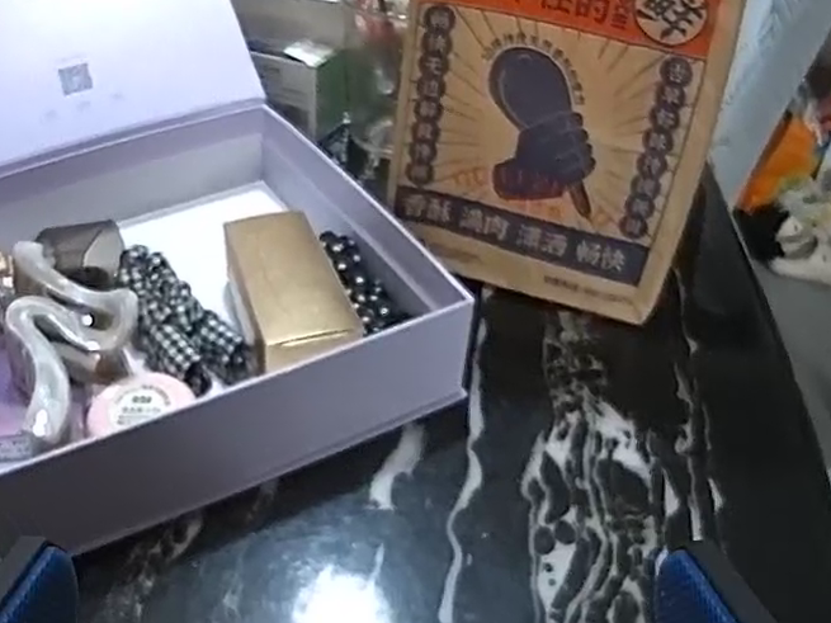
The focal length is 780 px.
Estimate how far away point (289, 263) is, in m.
0.375
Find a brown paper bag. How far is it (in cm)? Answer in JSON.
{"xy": [569, 66], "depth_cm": 34.3}
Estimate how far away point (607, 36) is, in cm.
32.6
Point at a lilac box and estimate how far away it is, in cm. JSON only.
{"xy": [258, 434], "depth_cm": 30.7}
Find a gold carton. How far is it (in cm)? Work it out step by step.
Pixel: (288, 289)
Edge pixels: (240, 300), (332, 266)
Apparent size = sqrt((332 - 240)^2 + (300 - 266)^2) = 98 px
Real size: about 4.7 cm
Depth = focal length * real size / apparent size = 780 * 4.7 / 98 = 37.4 cm
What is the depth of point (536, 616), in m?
0.281
